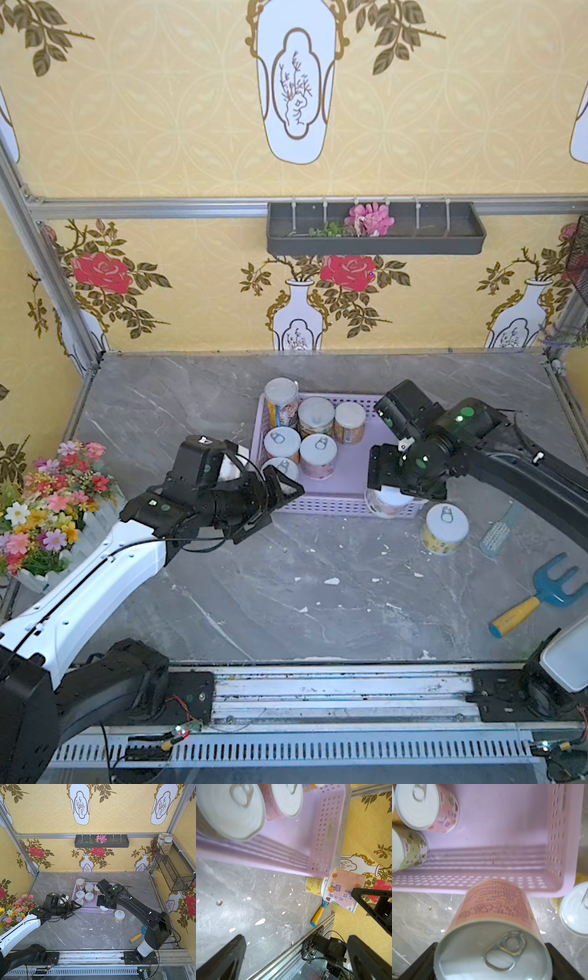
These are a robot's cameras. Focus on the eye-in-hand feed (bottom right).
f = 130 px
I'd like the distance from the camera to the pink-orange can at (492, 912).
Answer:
Depth: 0.081 m.
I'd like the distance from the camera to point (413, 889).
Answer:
Depth: 0.194 m.
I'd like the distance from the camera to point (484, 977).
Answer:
Depth: 0.091 m.
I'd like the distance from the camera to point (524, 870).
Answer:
Depth: 0.236 m.
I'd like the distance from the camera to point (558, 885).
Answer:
Depth: 0.161 m.
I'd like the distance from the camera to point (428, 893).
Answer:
Depth: 0.293 m.
